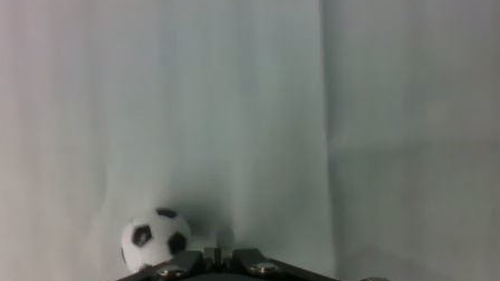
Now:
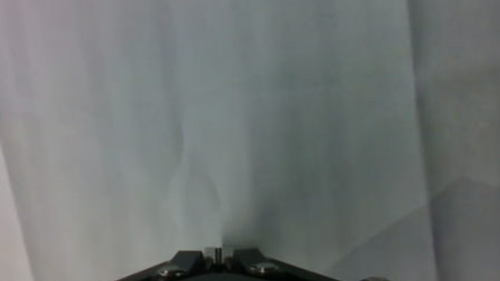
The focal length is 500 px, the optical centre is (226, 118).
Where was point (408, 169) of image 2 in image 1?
[316, 231]
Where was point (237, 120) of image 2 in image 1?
[160, 171]
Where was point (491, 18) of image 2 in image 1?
[398, 98]
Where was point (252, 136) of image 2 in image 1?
[174, 187]
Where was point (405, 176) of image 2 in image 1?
[313, 238]
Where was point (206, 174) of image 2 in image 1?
[127, 221]
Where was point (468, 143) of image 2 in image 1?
[372, 212]
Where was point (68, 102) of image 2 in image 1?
[1, 141]
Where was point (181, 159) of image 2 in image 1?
[105, 204]
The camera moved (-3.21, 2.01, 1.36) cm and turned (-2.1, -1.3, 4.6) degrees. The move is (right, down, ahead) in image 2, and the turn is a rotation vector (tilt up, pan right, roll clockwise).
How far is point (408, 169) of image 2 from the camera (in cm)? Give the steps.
Same point in image 1: (316, 231)
Lens distortion: small
With the camera's turn undone = (316, 231) rotated by (2.1, 1.3, -4.6) degrees = (335, 204)
Parallax in x = 335 - 408 = -73 px
Pixels from centre = 335 - 226 = 109 px
Depth = (focal length * move right - pixels from centre * move ahead) / parallax = (500 * (-3.21) - 109 * 1.36) / (-73) = (-1605 - 148.24) / (-73) = -1753.24 / (-73) = 24.0 cm
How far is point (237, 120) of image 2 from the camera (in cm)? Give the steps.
Same point in image 1: (160, 171)
Lens distortion: small
With the camera's turn undone = (160, 171) rotated by (2.1, 1.3, -4.6) degrees = (175, 157)
Parallax in x = 175 - 237 = -62 px
Pixels from centre = 175 - 226 = -51 px
Depth = (focal length * move right - pixels from centre * move ahead) / parallax = (500 * (-3.21) - (-51) * 1.36) / (-62) = (-1605 - (-69.36)) / (-62) = -1535.64 / (-62) = 24.8 cm
